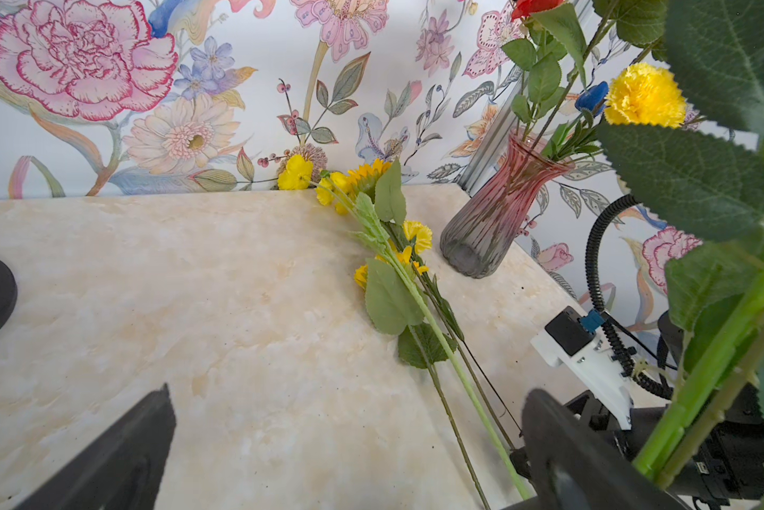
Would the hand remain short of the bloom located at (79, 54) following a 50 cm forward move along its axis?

No.

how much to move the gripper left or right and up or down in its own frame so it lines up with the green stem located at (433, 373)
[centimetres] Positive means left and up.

-9.3, -23.8

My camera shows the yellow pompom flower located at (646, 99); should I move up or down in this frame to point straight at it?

up

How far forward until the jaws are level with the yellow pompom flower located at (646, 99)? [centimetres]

27.5

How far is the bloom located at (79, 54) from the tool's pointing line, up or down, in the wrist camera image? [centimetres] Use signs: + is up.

+5.6

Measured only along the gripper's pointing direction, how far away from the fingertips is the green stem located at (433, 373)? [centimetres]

21.1

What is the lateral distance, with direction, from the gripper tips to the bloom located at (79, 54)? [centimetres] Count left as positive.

+27.5

